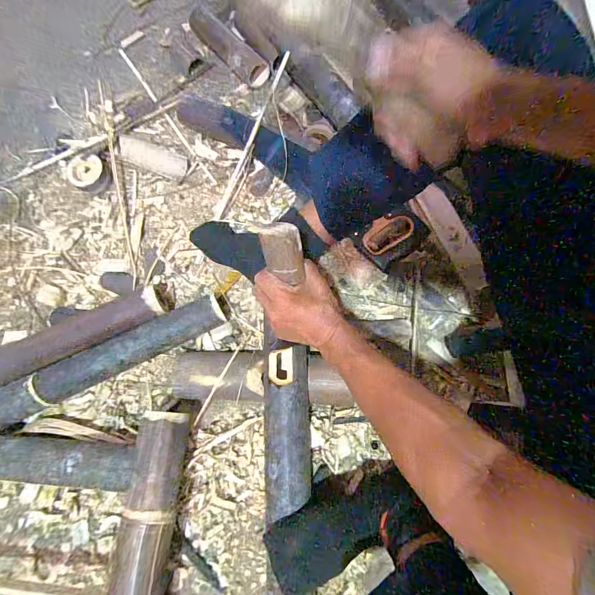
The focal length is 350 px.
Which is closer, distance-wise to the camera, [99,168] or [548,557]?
[548,557]

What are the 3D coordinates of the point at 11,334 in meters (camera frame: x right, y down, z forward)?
(-0.512, 0.067, 0.629)

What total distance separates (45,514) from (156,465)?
0.229 metres

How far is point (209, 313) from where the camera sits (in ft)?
1.905

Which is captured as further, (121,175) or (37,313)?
(121,175)

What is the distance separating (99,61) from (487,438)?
3.388ft

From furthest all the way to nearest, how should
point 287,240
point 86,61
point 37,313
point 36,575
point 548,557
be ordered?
point 86,61, point 37,313, point 36,575, point 287,240, point 548,557

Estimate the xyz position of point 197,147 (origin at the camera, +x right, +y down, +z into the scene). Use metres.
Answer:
(-0.210, -0.313, 0.734)

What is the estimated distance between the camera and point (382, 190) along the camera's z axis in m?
0.619

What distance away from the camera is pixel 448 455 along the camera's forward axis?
0.293m

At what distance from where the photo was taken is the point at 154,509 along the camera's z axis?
0.462m

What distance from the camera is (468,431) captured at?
11.74 inches

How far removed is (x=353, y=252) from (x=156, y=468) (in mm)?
465

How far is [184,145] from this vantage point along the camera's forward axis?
2.416 ft

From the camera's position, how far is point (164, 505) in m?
0.467

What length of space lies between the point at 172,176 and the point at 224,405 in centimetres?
47.1

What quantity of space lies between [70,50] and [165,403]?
81.8cm

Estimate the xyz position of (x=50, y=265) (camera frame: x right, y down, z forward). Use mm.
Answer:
(-469, -61, 665)

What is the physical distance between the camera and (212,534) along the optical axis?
1.764 ft

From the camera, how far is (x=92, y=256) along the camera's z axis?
2.208 feet

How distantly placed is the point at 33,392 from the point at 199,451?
0.269 metres

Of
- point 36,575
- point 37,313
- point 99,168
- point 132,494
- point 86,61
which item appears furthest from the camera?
point 86,61

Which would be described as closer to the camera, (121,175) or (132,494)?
(132,494)
